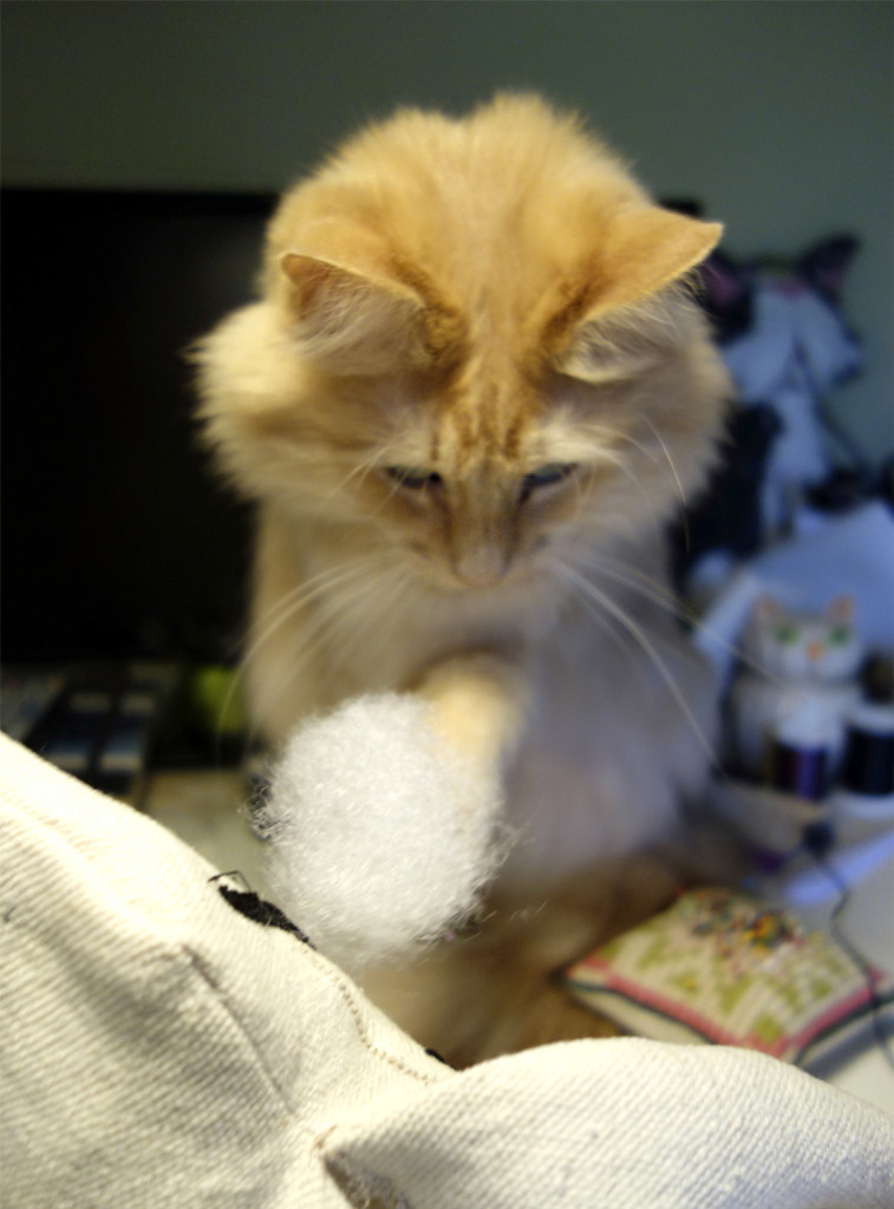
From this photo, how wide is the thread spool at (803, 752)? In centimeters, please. 2.8 centimeters
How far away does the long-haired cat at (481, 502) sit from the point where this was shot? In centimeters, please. 38.4 centimeters
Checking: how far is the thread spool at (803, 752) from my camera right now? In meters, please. 0.524 meters
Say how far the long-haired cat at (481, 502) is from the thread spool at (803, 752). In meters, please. 0.233 meters
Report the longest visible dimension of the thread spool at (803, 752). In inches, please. 1.8 inches
